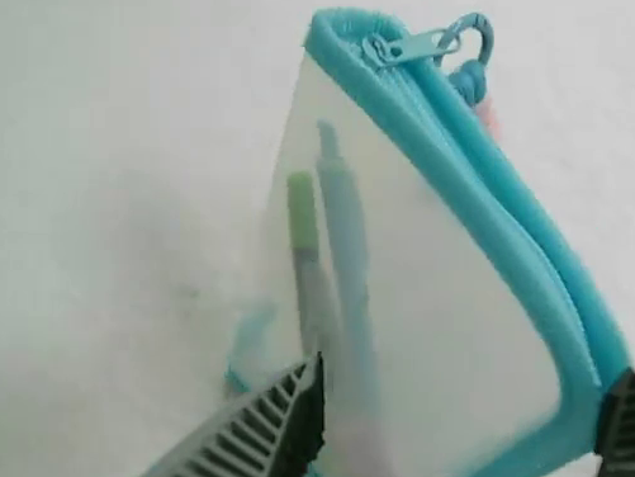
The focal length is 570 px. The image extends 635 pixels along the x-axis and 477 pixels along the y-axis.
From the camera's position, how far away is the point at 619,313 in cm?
31.5

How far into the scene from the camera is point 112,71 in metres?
0.366

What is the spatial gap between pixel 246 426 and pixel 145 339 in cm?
24.0

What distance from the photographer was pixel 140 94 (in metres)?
0.361

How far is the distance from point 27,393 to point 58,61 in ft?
0.656

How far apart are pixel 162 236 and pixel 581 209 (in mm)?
247

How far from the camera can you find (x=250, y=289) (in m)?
0.331

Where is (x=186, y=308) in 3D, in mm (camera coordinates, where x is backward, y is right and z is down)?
(-330, -74, 40)

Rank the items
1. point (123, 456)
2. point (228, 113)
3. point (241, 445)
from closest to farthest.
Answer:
point (241, 445), point (123, 456), point (228, 113)

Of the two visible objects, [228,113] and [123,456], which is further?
[228,113]

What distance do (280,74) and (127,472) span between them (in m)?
0.246

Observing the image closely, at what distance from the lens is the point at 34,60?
371 millimetres

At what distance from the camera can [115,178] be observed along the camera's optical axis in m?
0.349

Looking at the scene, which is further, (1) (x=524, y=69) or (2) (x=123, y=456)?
(1) (x=524, y=69)

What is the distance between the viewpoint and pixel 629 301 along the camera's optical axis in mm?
317

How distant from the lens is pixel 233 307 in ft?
1.080

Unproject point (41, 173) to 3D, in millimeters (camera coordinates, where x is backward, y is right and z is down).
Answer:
(-353, -163, -39)

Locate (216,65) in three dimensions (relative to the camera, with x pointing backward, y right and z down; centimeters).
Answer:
(-36.3, -6.3, -10.7)

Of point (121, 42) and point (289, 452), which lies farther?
point (121, 42)

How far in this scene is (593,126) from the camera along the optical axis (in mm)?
345

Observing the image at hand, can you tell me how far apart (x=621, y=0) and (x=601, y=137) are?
0.322 feet

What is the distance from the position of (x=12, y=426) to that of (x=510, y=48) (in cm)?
36.5

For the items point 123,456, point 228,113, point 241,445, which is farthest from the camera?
point 228,113
